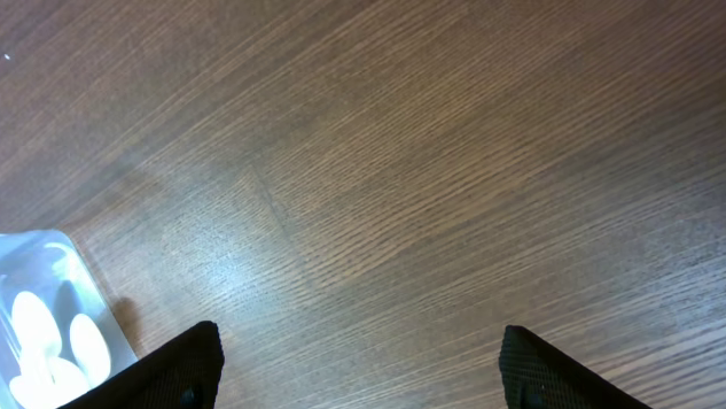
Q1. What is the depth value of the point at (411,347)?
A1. About 24.2 centimeters

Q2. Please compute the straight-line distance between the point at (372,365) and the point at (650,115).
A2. About 22.1 centimeters

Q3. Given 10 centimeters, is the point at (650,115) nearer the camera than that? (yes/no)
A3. No

